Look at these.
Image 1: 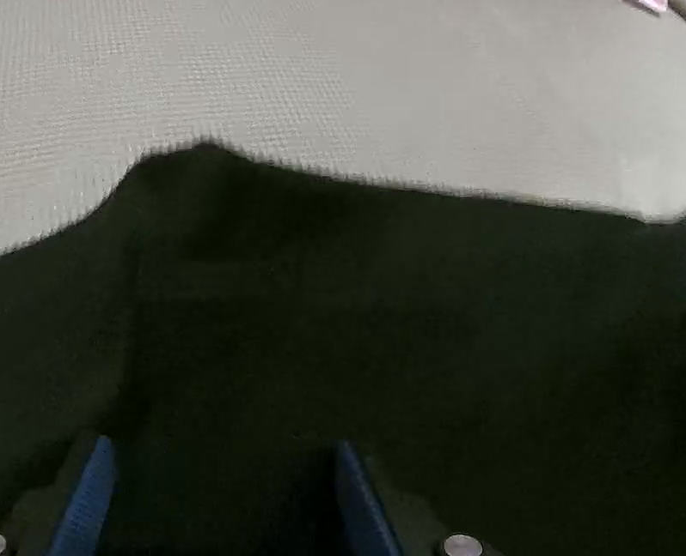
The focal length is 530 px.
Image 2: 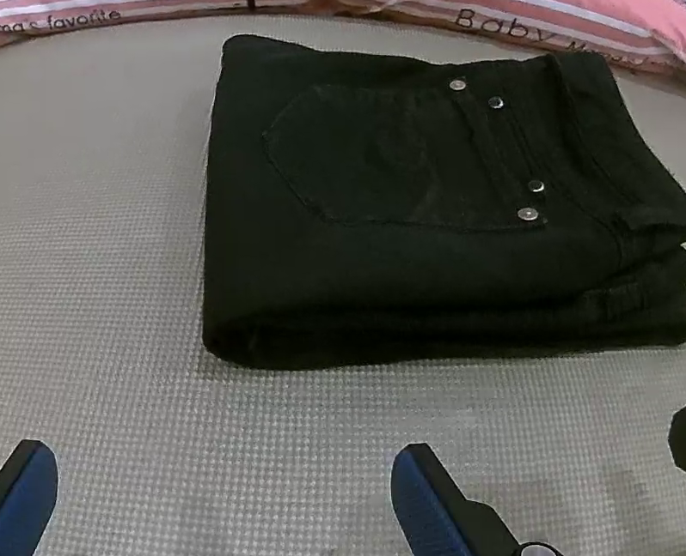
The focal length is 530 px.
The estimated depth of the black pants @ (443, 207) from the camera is twenty-four centimetres.
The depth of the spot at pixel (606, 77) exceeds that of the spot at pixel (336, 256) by seven centimetres.
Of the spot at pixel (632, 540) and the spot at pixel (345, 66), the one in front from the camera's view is the spot at pixel (632, 540).
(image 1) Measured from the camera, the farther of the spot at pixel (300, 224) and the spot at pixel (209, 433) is the spot at pixel (300, 224).
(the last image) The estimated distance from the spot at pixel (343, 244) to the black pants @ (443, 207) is six centimetres.
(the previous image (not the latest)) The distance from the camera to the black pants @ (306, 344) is fourteen centimetres.
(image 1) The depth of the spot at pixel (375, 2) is twenty-seven centimetres.
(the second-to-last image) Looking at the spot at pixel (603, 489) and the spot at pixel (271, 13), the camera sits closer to the spot at pixel (603, 489).
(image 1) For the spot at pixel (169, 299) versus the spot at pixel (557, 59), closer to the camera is the spot at pixel (169, 299).
